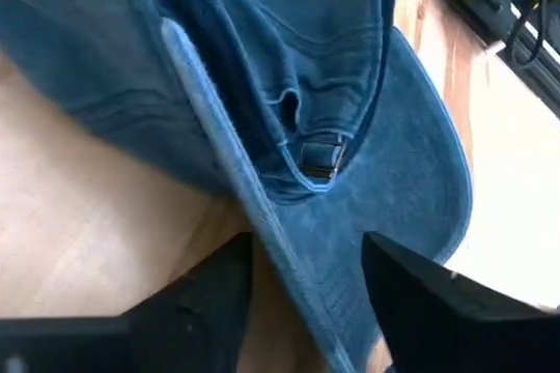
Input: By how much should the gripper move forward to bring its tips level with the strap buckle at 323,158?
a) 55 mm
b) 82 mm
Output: a
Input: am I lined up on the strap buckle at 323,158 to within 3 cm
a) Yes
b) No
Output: a
